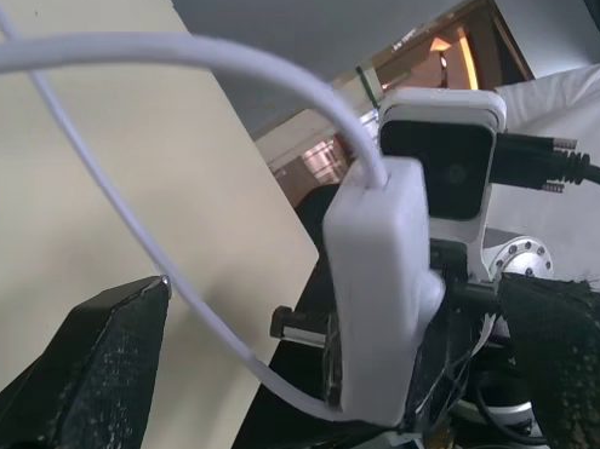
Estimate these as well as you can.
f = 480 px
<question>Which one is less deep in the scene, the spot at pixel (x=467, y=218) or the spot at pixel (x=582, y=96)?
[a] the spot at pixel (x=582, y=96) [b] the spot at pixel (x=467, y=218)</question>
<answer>[b] the spot at pixel (x=467, y=218)</answer>
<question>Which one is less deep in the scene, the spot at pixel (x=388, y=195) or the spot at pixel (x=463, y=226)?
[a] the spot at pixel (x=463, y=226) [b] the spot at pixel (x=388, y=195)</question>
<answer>[b] the spot at pixel (x=388, y=195)</answer>
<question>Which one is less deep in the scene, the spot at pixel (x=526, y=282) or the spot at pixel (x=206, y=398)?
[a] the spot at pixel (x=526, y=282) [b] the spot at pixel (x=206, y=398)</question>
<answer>[a] the spot at pixel (x=526, y=282)</answer>
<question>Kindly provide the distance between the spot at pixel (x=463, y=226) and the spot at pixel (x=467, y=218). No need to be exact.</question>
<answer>5mm</answer>
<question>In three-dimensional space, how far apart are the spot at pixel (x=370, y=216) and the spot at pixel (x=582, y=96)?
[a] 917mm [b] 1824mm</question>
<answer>[a] 917mm</answer>
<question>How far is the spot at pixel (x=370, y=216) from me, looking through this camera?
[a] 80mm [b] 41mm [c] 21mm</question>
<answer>[a] 80mm</answer>
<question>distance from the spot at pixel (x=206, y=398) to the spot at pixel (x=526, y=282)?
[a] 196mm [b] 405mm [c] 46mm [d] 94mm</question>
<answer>[a] 196mm</answer>
